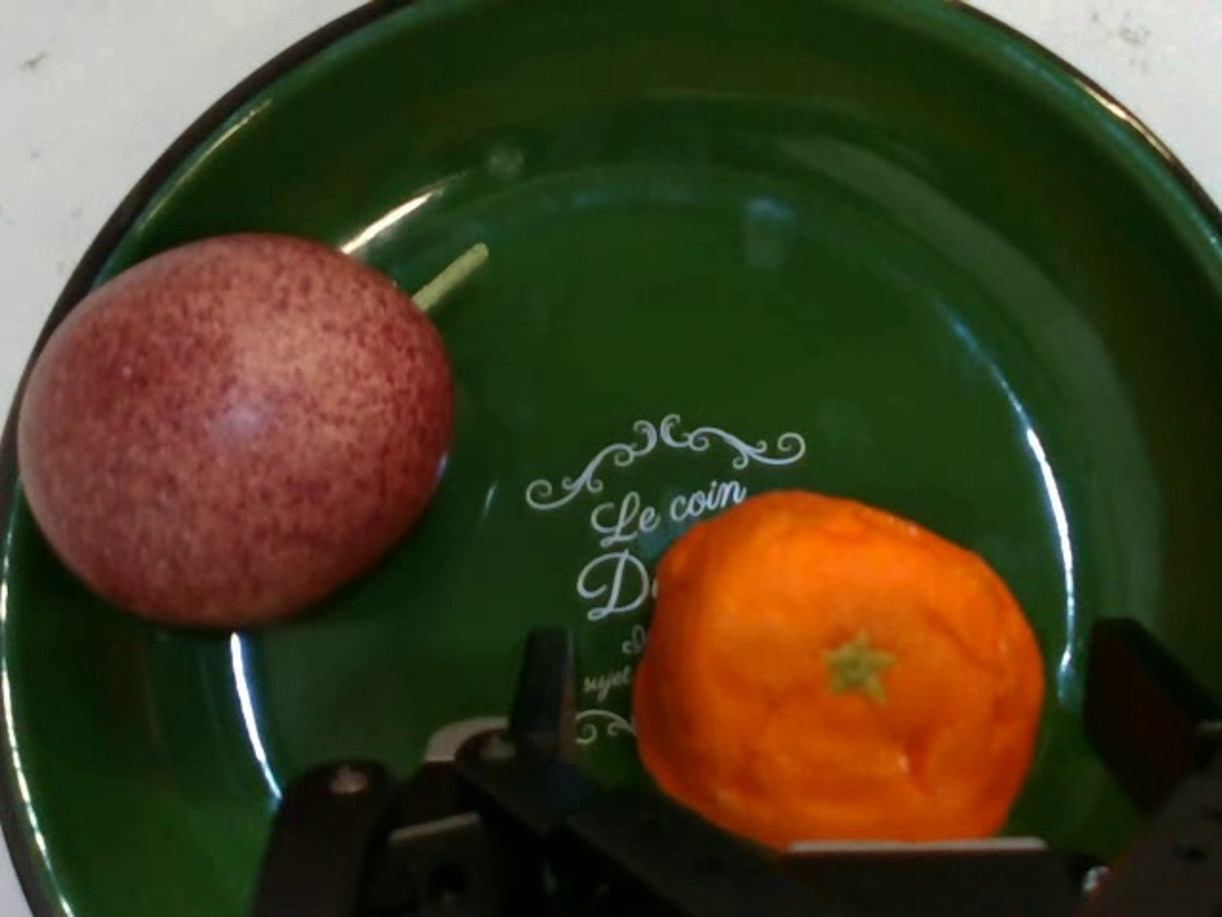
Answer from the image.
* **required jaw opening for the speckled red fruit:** 7 cm
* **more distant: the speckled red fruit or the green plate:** The green plate
